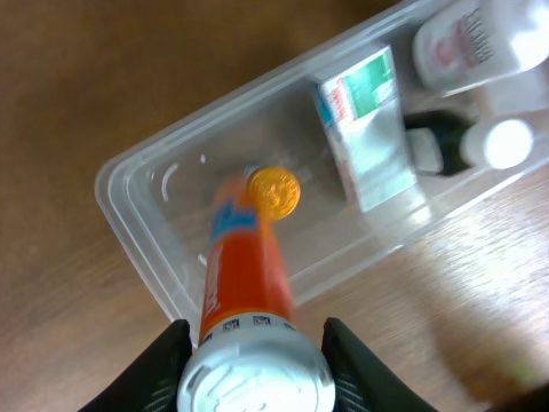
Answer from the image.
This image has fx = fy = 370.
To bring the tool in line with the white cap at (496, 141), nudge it right.
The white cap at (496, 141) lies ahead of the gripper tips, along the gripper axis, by 14.8 centimeters.
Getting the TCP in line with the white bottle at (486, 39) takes 15.3 centimeters right and 6.4 centimeters up.
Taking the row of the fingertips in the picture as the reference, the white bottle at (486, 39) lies above it.
